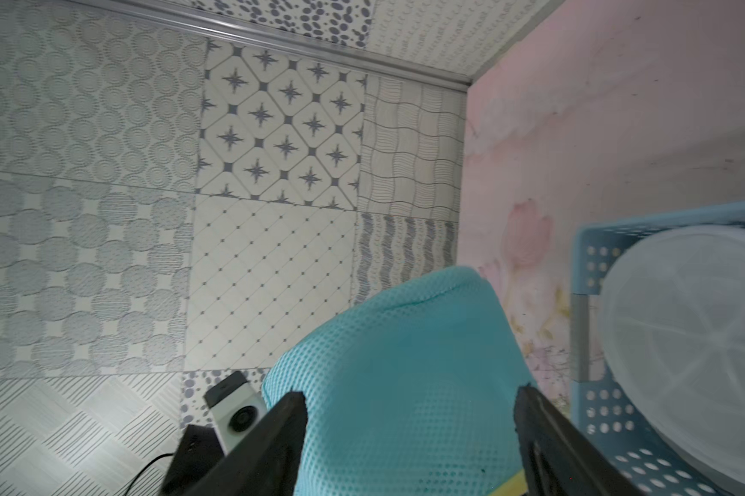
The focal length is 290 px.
Identify whether the white round lid at column 710, row 321 is left or right of the gripper in the image.
a) left
b) right
b
For the blue perforated basket at column 607, row 418, give the up-or-down offset from the gripper's boresight in the wrist image.
a) down: 7 in
b) up: 7 in
a
How deep is the white round lid at column 710, row 321 relative to the fingertips, in the gripper's pointing direction?
a) 4 in
b) 2 in
c) 1 in
d) 3 in
a
Relative to my gripper, is the blue perforated basket at column 607, row 418 on the left or the right?
a) right
b) left
a
